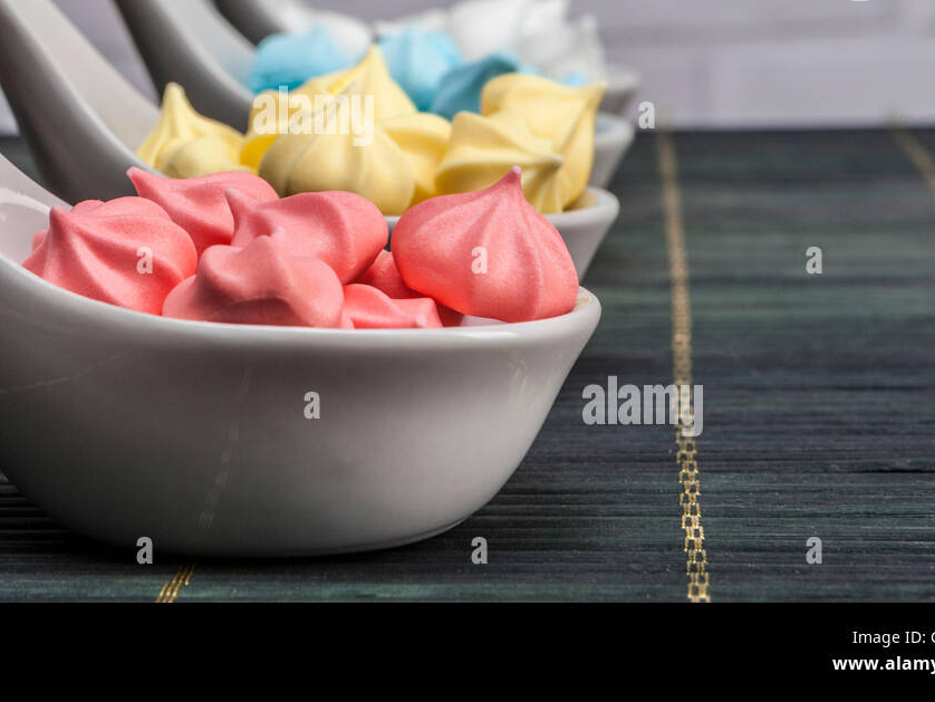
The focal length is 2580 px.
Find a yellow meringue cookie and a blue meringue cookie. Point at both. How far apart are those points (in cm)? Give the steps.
Yellow meringue cookie: at (341, 166), depth ≈ 38.8 cm
Blue meringue cookie: at (295, 58), depth ≈ 51.4 cm
Offset across the image ≈ 2.3 cm
Depth offset = 51.4 − 38.8 = 12.6 cm
Total distance = √(offset across the image² + depth offset²) = √(2.3² + 12.6²) = 12.8 cm
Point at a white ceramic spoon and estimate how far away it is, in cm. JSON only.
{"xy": [121, 367], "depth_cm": 32.5}
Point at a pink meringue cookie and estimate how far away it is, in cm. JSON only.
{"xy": [487, 253], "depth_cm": 33.2}
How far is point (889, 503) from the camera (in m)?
0.35
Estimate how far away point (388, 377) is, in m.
0.32
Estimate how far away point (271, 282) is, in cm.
32.0
